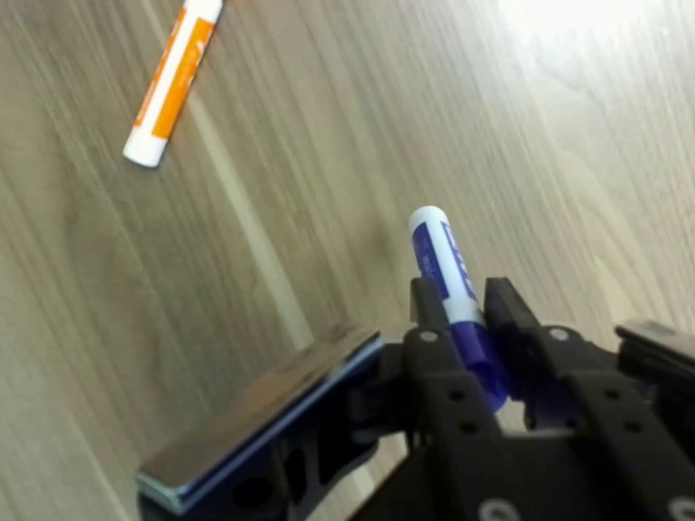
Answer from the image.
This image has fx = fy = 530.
Camera distance of the marker at (461, 307)? Answer in a sentence.
Answer:
It's about 164mm away.
Estimate depth: the surface at (84, 22). Tell me briefly.
Answer:
About 293mm from the camera.
Camera-to-surface at (660, 299) range? Answer in a sentence.
Answer:
It's about 298mm away.
Depth-wise, which is further back, the surface at (568, 117) or the surface at (448, 452)? Answer in a sentence.
Answer:
The surface at (568, 117) lies farther out.
